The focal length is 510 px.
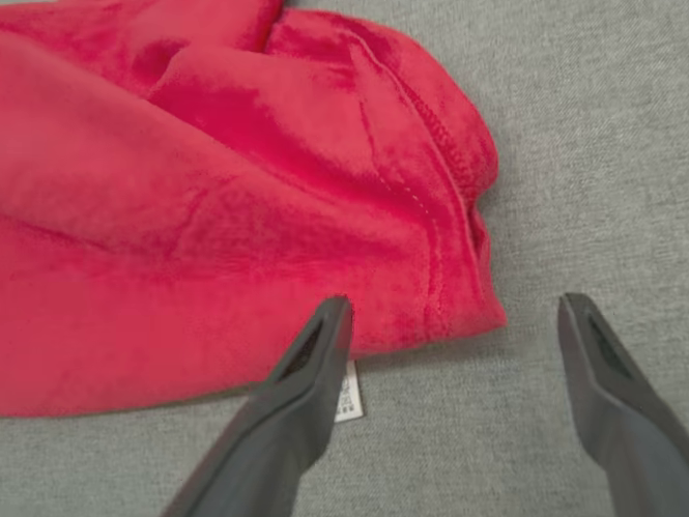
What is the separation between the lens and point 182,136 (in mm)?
180

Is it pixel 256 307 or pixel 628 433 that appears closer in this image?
pixel 628 433

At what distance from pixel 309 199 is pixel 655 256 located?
0.10m

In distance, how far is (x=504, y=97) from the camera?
0.15 metres

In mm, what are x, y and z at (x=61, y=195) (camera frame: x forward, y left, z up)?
(205, 101, 24)

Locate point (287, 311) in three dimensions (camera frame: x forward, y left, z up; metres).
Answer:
(0.161, 0.017, -0.016)

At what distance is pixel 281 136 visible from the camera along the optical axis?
164 millimetres

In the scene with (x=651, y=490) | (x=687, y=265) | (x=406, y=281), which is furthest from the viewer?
(x=406, y=281)

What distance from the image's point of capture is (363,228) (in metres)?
0.15

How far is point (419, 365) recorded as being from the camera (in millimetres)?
142

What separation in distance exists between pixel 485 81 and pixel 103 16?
0.20 meters

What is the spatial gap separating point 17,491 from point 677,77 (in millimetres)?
285

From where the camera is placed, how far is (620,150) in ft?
0.40

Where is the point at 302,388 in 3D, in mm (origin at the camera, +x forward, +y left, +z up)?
(83, 6, -20)

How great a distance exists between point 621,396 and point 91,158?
0.20 meters

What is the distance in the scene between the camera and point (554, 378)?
12.0cm

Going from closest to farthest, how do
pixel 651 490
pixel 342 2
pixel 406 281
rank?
pixel 651 490
pixel 406 281
pixel 342 2

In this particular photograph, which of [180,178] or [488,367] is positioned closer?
[488,367]

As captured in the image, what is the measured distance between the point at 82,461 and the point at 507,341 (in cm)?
17.1

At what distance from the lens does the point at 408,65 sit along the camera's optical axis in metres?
0.15

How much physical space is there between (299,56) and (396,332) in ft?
0.36

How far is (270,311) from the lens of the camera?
0.17 m

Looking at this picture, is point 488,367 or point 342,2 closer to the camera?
point 488,367
